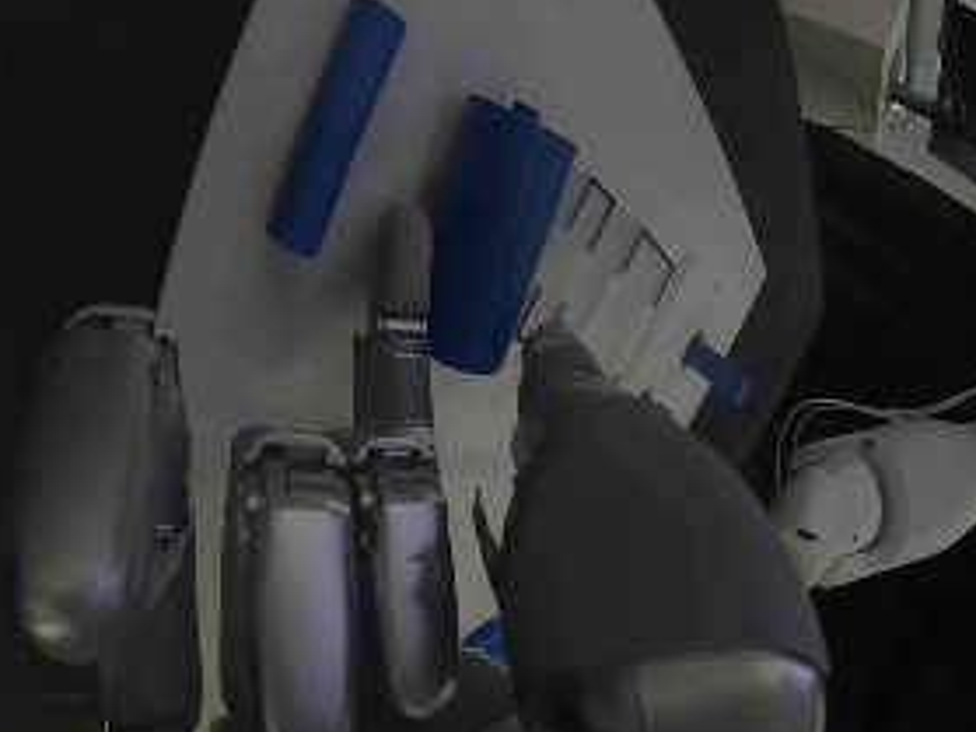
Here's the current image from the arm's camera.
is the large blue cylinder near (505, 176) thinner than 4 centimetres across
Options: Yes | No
Yes

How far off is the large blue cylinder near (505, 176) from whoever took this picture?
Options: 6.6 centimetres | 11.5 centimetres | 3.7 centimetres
11.5 centimetres

